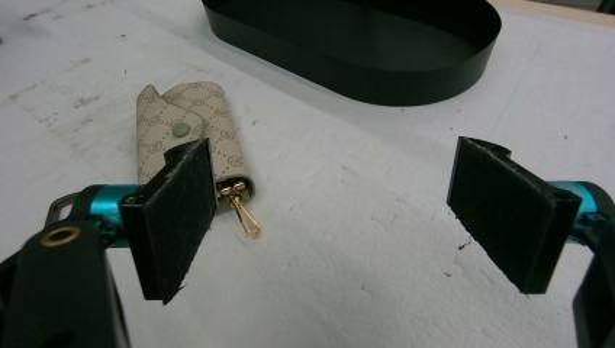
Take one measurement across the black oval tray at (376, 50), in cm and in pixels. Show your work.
True span ≈ 19.6 cm
Edge pixels: (250, 52), (490, 52)
Span in the image = 490 − 250 = 240 px
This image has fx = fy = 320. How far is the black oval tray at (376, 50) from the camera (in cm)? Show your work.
Depth = focal length × true span / span in the image = 320 × 19.6 / 240 = 26.1 cm
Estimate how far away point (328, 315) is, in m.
0.140
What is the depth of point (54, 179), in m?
0.206
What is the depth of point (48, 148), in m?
0.228
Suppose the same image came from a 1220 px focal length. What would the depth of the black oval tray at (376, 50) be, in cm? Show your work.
Depth = focal length × true span / span in the image = 1220 × 19.6 / 240 = 99.6 cm
